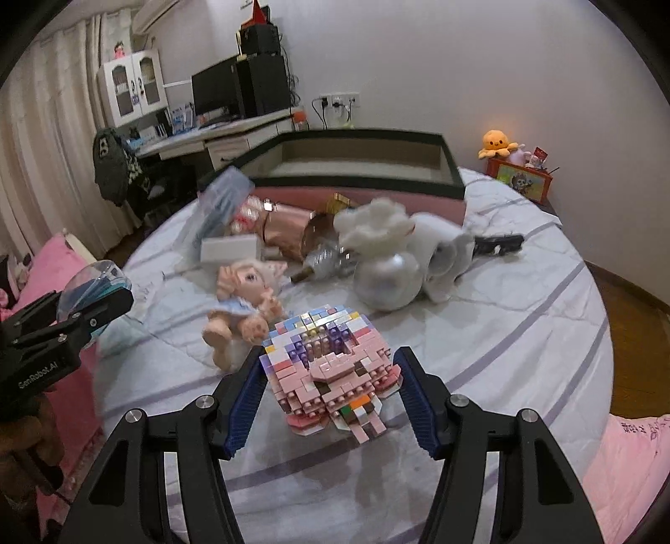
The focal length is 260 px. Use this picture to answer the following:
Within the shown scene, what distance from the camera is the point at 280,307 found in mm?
160

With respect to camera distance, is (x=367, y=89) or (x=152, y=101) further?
(x=152, y=101)

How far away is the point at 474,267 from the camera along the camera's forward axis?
0.191 meters

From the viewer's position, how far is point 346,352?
102 mm

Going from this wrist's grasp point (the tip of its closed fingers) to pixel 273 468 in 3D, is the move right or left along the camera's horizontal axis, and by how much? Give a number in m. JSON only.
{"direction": "left", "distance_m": 0.029}

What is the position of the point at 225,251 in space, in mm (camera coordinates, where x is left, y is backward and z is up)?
(81, -188, 28)

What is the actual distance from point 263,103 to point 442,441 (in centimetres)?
150.0

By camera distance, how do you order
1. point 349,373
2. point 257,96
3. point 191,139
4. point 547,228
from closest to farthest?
point 349,373, point 547,228, point 257,96, point 191,139

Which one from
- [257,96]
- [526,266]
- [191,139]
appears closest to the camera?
[526,266]

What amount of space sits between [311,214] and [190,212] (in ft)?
0.755

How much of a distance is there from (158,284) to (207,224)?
0.080 meters

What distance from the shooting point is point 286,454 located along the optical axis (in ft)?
0.353

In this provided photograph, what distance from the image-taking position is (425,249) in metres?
0.158

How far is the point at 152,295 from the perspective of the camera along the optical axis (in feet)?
0.660

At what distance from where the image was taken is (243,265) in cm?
17.0

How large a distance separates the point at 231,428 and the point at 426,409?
6.1 centimetres

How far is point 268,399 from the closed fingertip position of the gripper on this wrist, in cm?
4.3

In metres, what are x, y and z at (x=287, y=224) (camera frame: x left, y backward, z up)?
(0.034, -0.202, 0.051)

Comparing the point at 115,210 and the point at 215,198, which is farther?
the point at 115,210

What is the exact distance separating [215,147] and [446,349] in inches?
55.11

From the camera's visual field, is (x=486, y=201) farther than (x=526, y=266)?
Yes

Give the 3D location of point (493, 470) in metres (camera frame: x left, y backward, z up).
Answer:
(-0.082, -0.085, -0.091)

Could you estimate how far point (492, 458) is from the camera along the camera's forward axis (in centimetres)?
9.0

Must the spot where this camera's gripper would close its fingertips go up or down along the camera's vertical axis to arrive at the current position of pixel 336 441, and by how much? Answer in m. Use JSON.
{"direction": "down", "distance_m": 0.040}

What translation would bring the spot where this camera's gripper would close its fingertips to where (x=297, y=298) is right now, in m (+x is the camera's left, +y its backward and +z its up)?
(0.025, -0.056, 0.028)

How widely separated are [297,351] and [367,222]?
0.301ft

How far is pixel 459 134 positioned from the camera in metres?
1.050
